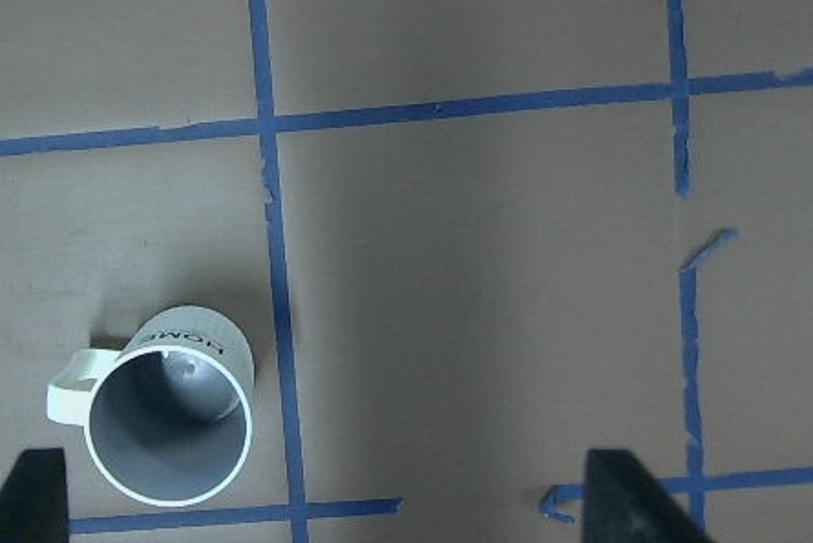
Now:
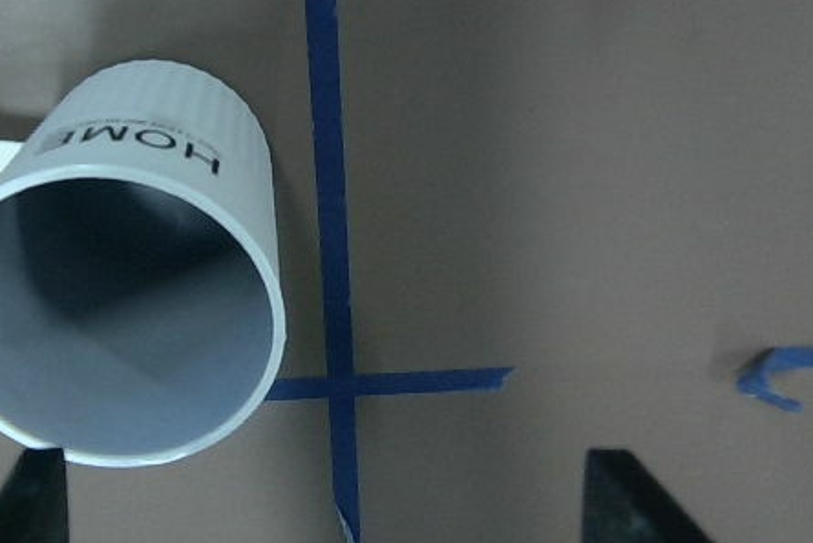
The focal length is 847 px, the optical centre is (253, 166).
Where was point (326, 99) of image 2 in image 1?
[282, 327]
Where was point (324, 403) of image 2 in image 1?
[287, 523]
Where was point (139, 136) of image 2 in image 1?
[186, 336]
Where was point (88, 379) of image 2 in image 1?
[152, 472]
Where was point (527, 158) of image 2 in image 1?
[395, 361]
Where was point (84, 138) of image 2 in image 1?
[161, 336]
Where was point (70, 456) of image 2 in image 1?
[145, 502]
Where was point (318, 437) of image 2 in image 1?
out of view
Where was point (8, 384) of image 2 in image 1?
[114, 466]
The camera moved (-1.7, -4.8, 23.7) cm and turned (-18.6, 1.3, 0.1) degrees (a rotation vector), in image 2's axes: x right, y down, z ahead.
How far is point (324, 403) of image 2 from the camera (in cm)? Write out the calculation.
Match in image 1: (287, 523)
Lens distortion: small
With the camera's turn undone = (287, 523) rotated by (18.6, -1.3, -0.1) degrees = (266, 229)
Disparity in y = 229 - 403 = -174 px
Pixels from centre = 229 - 166 = 63 px
Depth = (focal length * move down - pixels from centre * move ahead) / disparity = (847 * (-4.8) - 63 * 23.7) / (-174) = (-4065.6 - 1493.1) / (-174) = -5558.7 / (-174) = 31.9 cm
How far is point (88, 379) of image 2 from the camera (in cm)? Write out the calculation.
Match in image 1: (152, 472)
Lens distortion: small
With the camera's turn undone = (152, 472) rotated by (18.6, -1.3, -0.1) degrees = (139, 185)
Disparity in y = 185 - 379 = -194 px
Pixels from centre = 185 - 166 = 19 px
Depth = (focal length * move down - pixels from centre * move ahead) / disparity = (847 * (-4.8) - 19 * 23.7) / (-194) = (-4065.6 - 450.3) / (-194) = -4515.9 / (-194) = 23.3 cm
